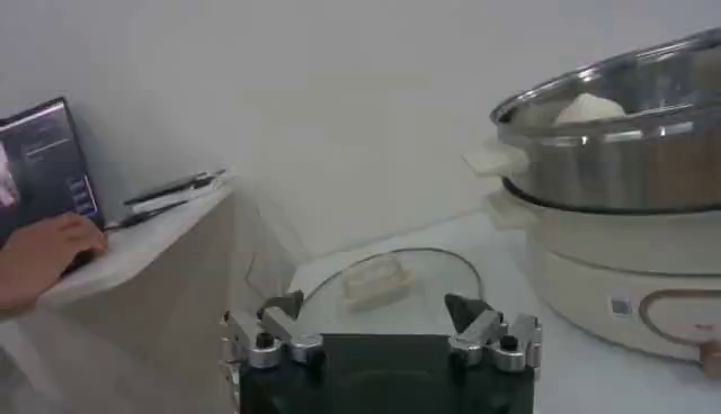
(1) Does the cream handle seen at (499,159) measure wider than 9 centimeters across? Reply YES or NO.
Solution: NO
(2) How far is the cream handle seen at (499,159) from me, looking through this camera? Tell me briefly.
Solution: Estimated at 33.4 centimeters.
